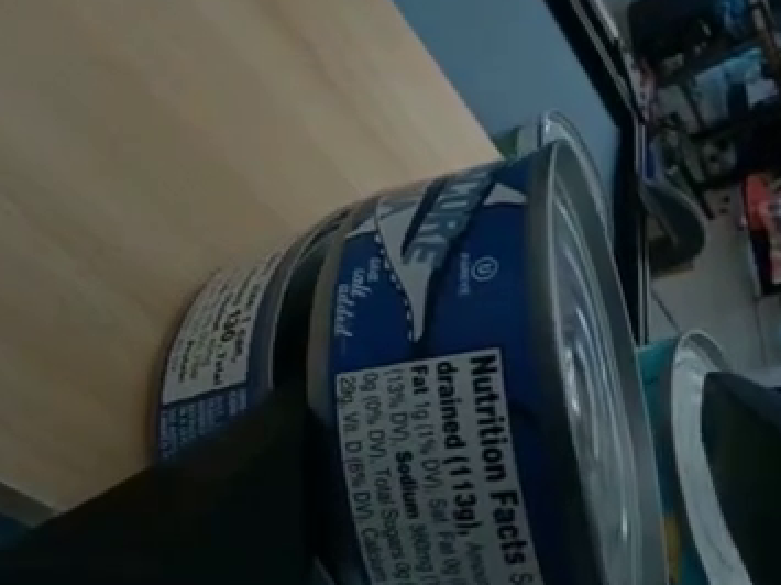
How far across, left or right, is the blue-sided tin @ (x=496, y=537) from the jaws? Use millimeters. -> left 4mm
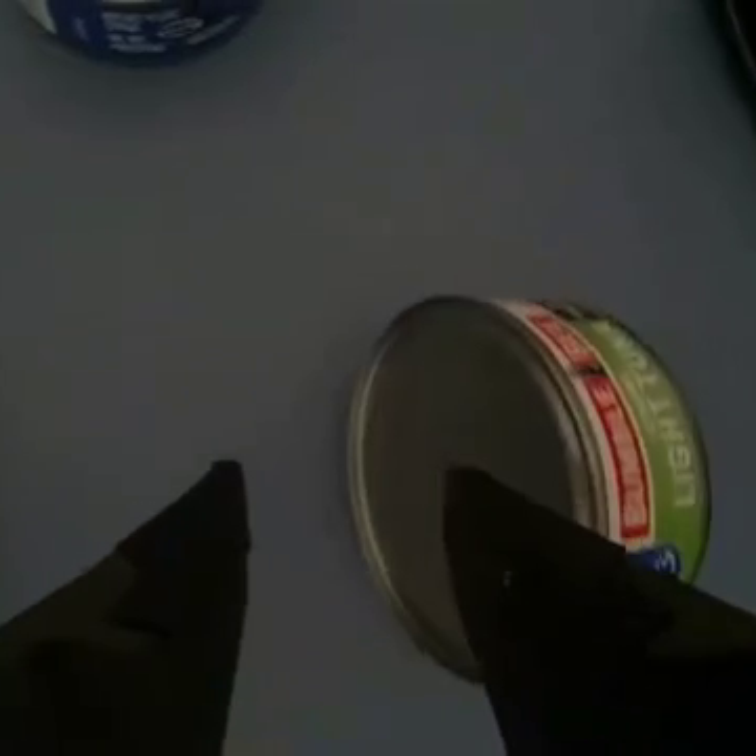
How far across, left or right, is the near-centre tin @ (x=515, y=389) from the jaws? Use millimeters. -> right 34mm
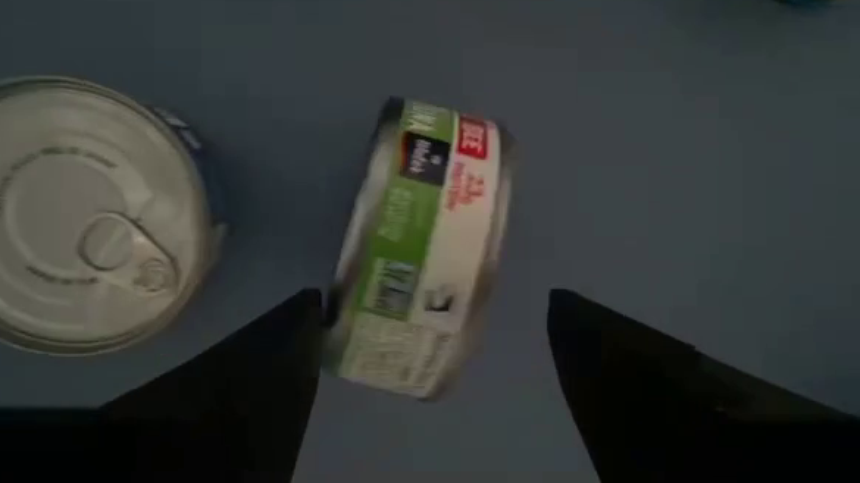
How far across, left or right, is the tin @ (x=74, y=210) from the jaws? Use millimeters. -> left 106mm
